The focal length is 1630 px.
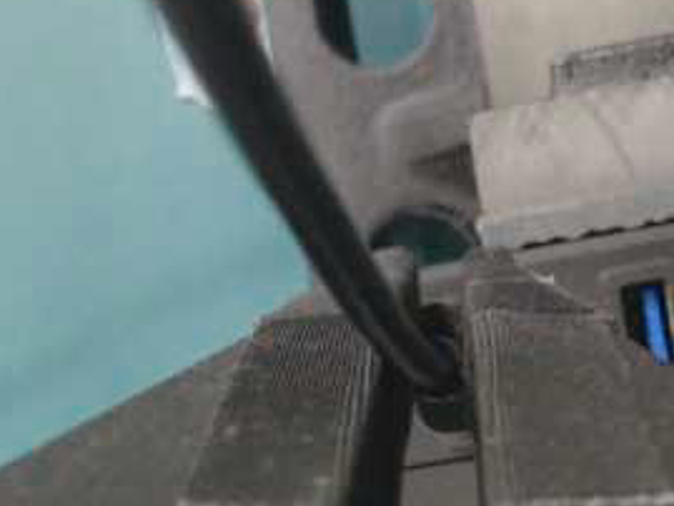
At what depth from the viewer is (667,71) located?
0.19 metres

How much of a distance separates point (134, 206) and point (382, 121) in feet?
0.14

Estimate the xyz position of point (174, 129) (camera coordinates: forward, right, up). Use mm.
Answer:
(254, -25, 19)

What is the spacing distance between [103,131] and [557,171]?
92 mm

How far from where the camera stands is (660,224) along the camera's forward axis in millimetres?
189

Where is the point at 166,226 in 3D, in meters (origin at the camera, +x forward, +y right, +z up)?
(0.254, -0.026, 0.004)

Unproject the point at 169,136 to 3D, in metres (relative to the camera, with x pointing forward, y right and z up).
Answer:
(0.254, -0.026, 0.018)

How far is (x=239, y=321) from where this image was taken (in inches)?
9.89

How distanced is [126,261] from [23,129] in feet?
0.09

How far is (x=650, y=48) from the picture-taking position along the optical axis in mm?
193

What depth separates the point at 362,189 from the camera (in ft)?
0.78

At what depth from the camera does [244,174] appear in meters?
0.25

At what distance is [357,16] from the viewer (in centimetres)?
25.0

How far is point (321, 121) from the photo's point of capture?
24.1cm

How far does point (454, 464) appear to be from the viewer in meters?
0.19
